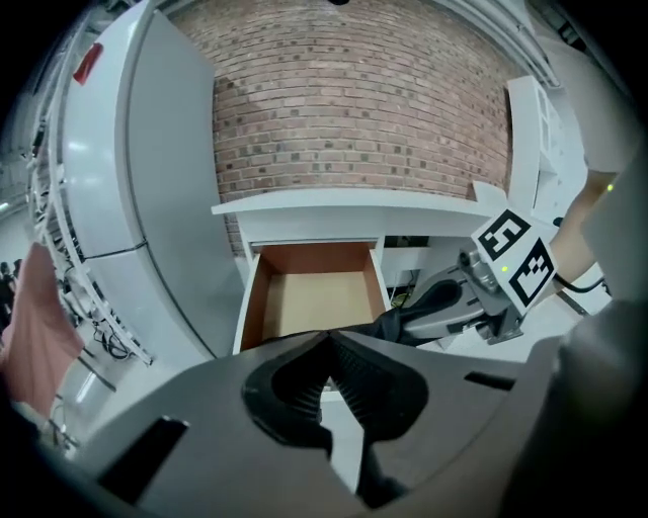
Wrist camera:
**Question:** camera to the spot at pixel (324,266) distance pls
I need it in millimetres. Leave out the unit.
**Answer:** 424

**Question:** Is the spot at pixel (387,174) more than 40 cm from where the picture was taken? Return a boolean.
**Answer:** True

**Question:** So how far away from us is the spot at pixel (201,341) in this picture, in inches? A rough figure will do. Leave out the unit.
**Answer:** 19

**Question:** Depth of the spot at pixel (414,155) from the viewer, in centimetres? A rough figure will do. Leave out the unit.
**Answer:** 72

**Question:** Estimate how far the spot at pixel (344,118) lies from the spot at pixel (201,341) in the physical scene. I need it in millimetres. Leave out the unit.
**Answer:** 1238

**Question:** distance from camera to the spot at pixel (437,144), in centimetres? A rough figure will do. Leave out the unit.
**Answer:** 68

